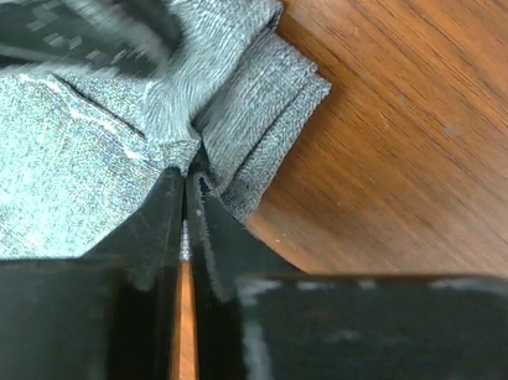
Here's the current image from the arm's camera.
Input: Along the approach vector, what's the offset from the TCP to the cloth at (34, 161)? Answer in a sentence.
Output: Along the gripper's pointing direction, the cloth lies ahead of the fingertips by 2.3 centimetres.
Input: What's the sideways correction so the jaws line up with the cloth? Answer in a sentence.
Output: Relative to the jaws, the side-to-side position of the cloth is 5.7 centimetres to the left.
